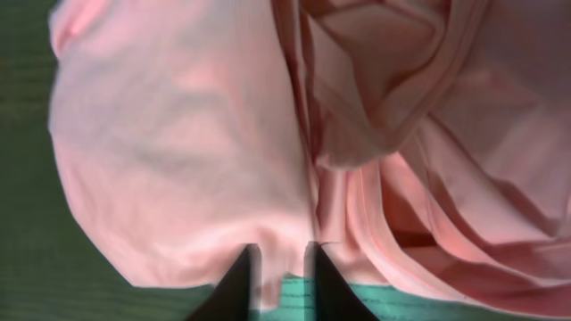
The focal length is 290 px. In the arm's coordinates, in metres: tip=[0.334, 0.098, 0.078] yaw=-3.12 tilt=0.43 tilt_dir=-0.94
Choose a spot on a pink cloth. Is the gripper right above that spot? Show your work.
Pink cloth: at (278, 124)
Where the gripper would land: (320, 202)
Gap right in the image: about -0.026 m
Gap up in the image: about 0.050 m
Image right, in the arm's axes = (cos(yaw), sin(yaw)) = (cos(-3.12), sin(-3.12)) = (-1.000, -0.022)
Image up, in the arm's axes = (-sin(yaw), cos(yaw)) = (0.022, -1.000)
Move = gap right * image right + gap up * image up = -0.026 * (-1.000, -0.022) + 0.050 * (0.022, -1.000) = (0.027, -0.049) m
New position = tip + move = (0.334, 0.098) + (0.027, -0.049) = (0.361, 0.049) m
Length of the move = sqrt(0.027^2 + (-0.049)^2) = 0.056 m
Lined up (within 0.02 m)? 0.056 >= 0.02, so no
